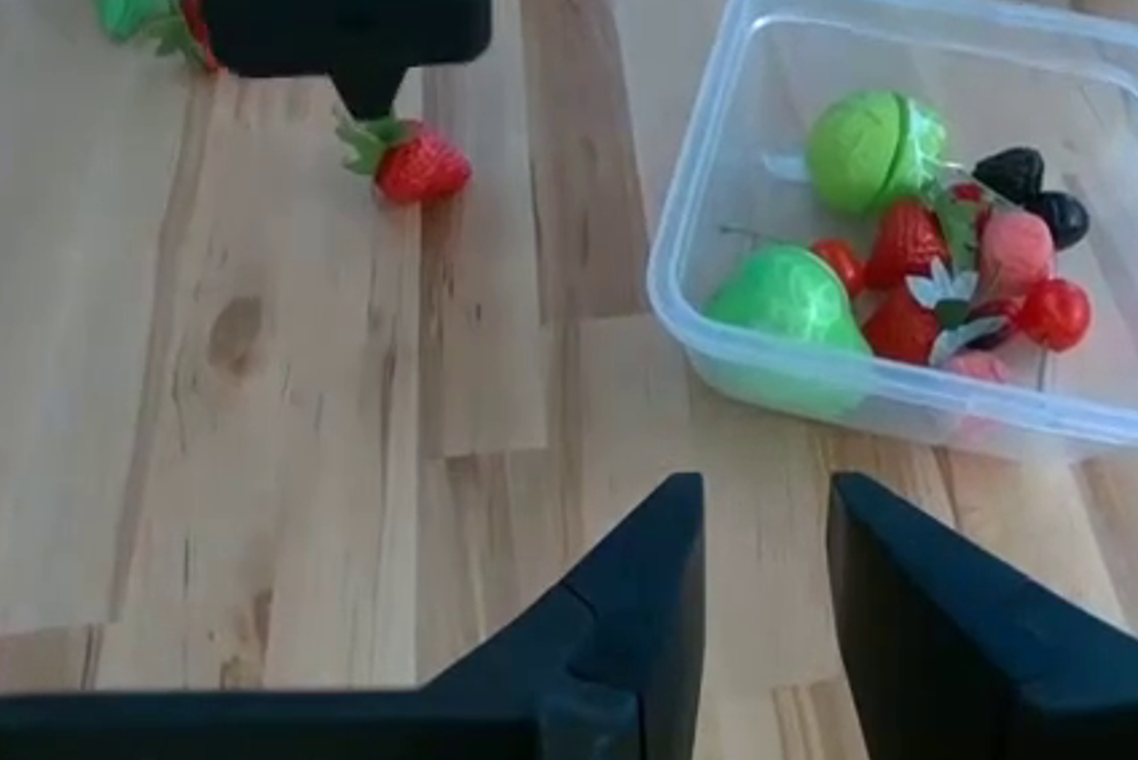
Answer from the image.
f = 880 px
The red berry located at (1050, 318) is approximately 2.3 centimetres in width.
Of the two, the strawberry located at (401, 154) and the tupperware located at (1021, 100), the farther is the tupperware.
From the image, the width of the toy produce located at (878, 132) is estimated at 5.1 centimetres.
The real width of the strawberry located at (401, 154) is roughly 4.7 centimetres.
